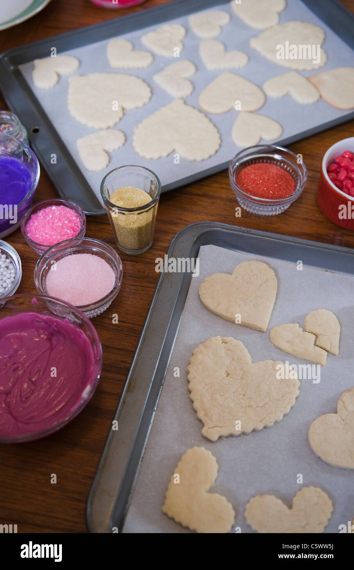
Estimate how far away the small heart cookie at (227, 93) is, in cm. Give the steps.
Edges: (198, 100), (265, 96)
Physical size ≈ 7.2 cm
Size in pixels = √((265 - 198)² + (100 - 96)²) = 67 px
Focal length ≈ 600 px
Depth = focal length × physical size / size in pixels = 600 × 7.2 / 67 = 64.5 cm
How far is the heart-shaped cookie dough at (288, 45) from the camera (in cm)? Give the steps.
Edges: (250, 44), (323, 44)
Physical size ≈ 8.4 cm
Size in pixels = 323 - 250 = 73 px
Depth = focal length × physical size / size in pixels = 600 × 8.4 / 73 = 69.0 cm
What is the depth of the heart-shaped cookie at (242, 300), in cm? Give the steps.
Edges: (198, 293), (277, 293)
Physical size ≈ 6.7 cm
Size in pixels = 277 - 198 = 79 px
Depth = focal length × physical size / size in pixels = 600 × 6.7 / 79 = 50.9 cm
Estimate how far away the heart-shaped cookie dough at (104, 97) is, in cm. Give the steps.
Edges: (67, 98), (150, 98)
Physical size ≈ 9.0 cm
Size in pixels = 150 - 67 = 83 px
Depth = focal length × physical size / size in pixels = 600 × 9.0 / 83 = 65.1 cm
